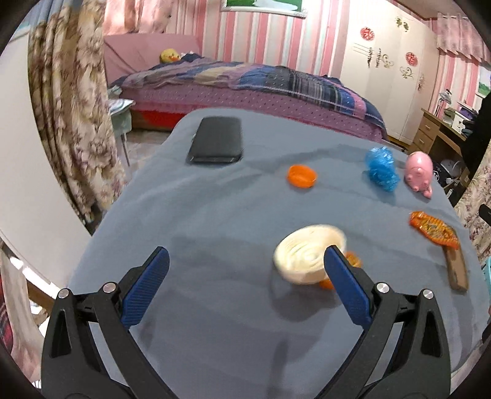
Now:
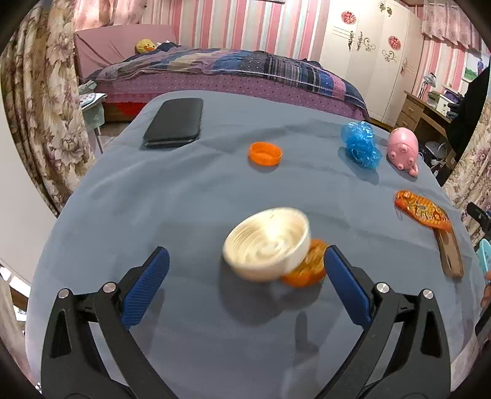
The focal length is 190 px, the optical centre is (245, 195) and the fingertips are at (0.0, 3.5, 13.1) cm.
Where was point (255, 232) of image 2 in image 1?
[300, 244]
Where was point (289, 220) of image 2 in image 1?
[327, 235]
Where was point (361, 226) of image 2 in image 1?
[381, 242]
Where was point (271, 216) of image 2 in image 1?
[311, 232]
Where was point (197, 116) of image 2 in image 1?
[238, 136]
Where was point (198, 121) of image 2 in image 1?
[240, 141]
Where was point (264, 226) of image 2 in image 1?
[306, 240]
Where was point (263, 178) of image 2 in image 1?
[300, 198]
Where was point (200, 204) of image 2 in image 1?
[249, 220]
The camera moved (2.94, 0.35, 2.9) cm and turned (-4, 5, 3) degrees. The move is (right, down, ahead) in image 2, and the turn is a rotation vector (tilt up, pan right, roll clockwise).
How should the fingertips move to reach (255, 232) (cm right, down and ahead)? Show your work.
In image 1: (300, 244)
Lens distortion: too large to triangulate
Estimated depth ≈ 13.9 cm
Right of the camera = (x - centre x) · depth / focal length = (255 - 245) · 13.9 / 190 = 0.7 cm
Down from the camera = (y - centre y) · depth / focal length = (232 - 195) · 13.9 / 190 = 2.7 cm
From the fingertips = (right, down, depth) - fingertips = (0.7, 2.7, 13.9) - (0.0, 3.5, 13.1) = (0.7, -0.8, 0.8) cm
Between the fingers? maybe
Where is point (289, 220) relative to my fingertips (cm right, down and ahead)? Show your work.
In image 1: (327, 235)
Lens distortion: too large to triangulate
Estimated depth ≈ 13.6 cm
Right of the camera ≈ 3.3 cm
Down from the camera ≈ 1.8 cm
From the fingertips = (right, down, depth) - fingertips = (3.3, 1.8, 13.6) - (0.0, 3.5, 13.1) = (3.3, -1.7, 0.5) cm
Between the fingers? maybe
